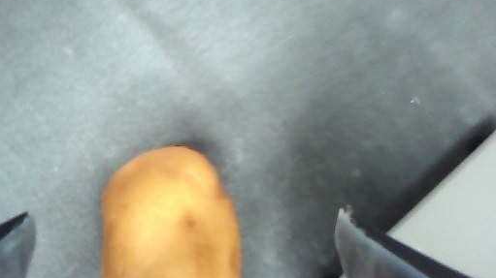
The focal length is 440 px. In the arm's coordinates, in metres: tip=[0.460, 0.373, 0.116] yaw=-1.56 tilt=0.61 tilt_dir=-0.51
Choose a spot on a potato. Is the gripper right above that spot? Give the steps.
Potato: at (171, 262)
Where the gripper would land: (159, 218)
Gap right in the picture ~ 0.004 m
Gap up in the picture ~ -0.015 m
Picture right, in the arm's axes = (cos(yaw), sin(yaw)) = (cos(-1.56), sin(-1.56)) = (0.011, -1.000)
Picture up, in the arm's axes = (-sin(yaw), cos(yaw)) = (1.000, 0.011)
Move = gap right * picture right + gap up * picture up = 0.004 * (0.011, -1.000) + (-0.015) * (1.000, 0.011) = (-0.015, -0.004) m
Goal = tip + move = (0.460, 0.373) + (-0.015, -0.004) = (0.445, 0.369) m
Length of the move = sqrt((-0.015)**2 + (-0.004)**2) = 0.016 m
Lined up (within 0.02 m)? 0.016 < 0.02, so yes
